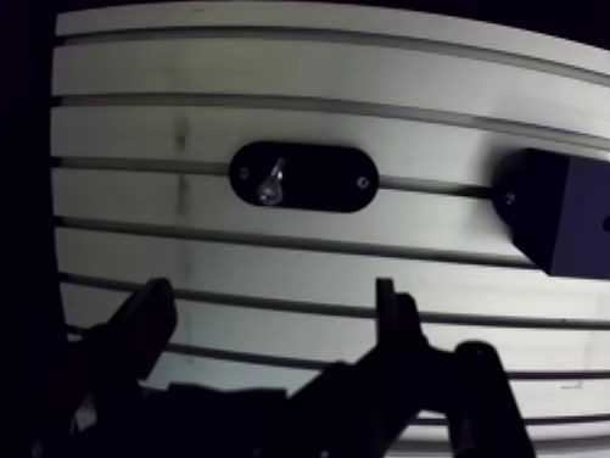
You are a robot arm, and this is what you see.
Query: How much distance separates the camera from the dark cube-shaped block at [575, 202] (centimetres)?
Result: 26.0 cm
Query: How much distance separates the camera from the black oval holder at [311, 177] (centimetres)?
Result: 31.2 cm
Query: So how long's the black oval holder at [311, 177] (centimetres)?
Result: 10.5 cm
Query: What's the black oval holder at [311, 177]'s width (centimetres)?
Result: 4.4 cm
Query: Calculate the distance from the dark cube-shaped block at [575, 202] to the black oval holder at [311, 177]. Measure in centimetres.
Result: 17.2 cm
